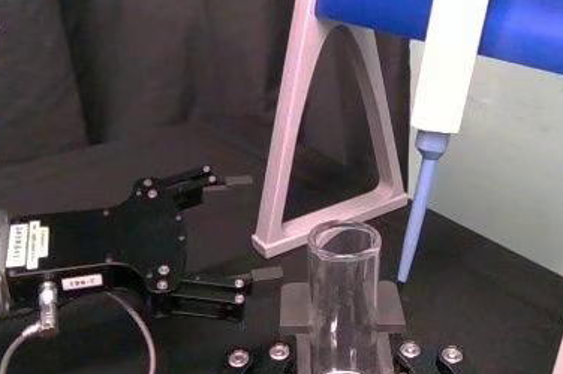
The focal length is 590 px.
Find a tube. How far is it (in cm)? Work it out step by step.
Location: (343, 247)
Opposite edges: (310, 320), (376, 320)
Apparent size = 376 − 310 = 66 px
True size ≈ 1.6 cm
Distance from the camera = focal length × true size ÷ apparent size = 590 × 1.6 ÷ 66 = 14.3 cm
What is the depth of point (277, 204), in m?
0.52
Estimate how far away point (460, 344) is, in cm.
42.2
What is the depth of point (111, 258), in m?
0.33
